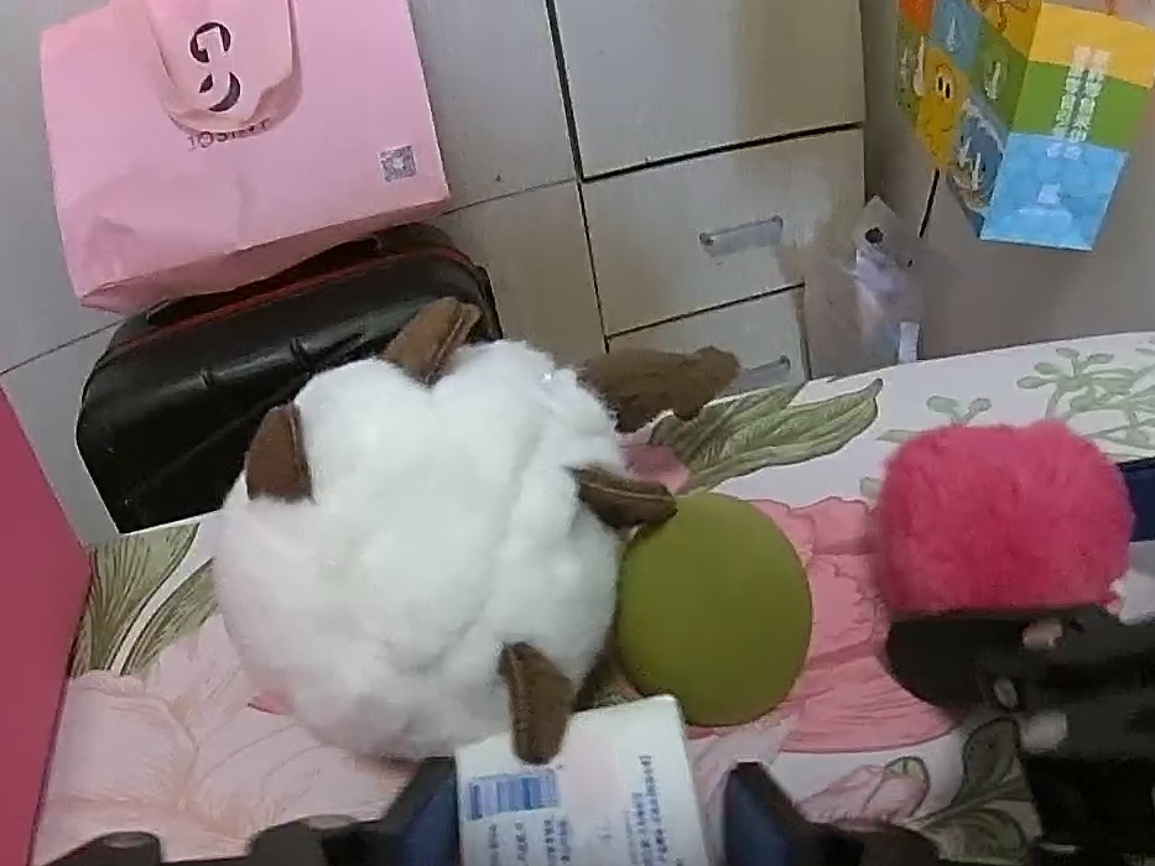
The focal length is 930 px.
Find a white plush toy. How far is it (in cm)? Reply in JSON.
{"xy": [420, 544], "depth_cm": 14.4}
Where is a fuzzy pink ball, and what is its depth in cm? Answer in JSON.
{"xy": [990, 516], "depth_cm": 16.4}
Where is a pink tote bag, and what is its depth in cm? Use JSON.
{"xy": [234, 120], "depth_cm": 62.1}
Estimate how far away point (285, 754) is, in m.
0.188
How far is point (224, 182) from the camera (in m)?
0.632
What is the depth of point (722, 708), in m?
0.175
